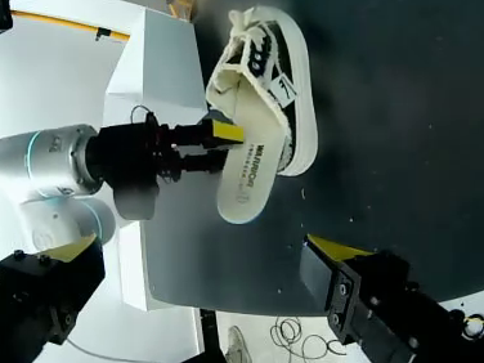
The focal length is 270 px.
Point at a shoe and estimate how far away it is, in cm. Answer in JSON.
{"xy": [269, 77], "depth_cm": 30.2}
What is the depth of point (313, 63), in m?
0.33
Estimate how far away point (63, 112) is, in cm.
158.8
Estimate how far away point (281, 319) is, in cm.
116.7
